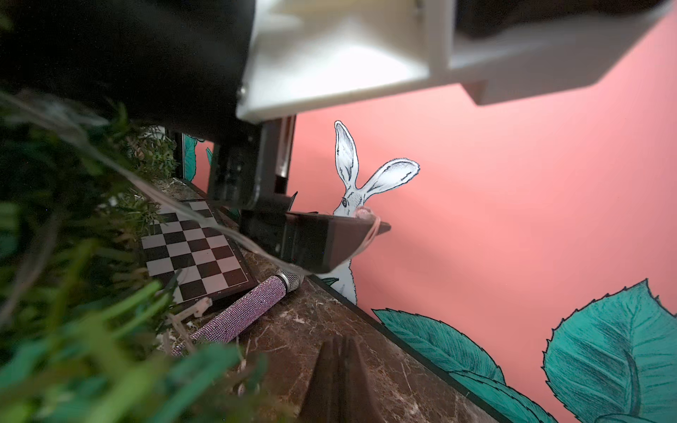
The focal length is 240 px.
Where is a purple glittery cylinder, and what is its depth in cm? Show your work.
Pixel: (238, 316)
Edge pixels: (233, 304), (249, 325)
Span in pixels = sqrt((249 - 233)^2 + (325 - 304)^2) = 26 px
Actual span: about 3.8 cm
Depth = focal length * actual span / span in pixels = 240 * 3.8 / 26 = 35.1 cm
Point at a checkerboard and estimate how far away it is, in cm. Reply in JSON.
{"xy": [187, 245], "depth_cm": 43.0}
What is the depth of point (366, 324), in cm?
44.7
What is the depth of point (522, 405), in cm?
38.9
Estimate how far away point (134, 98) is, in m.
0.069
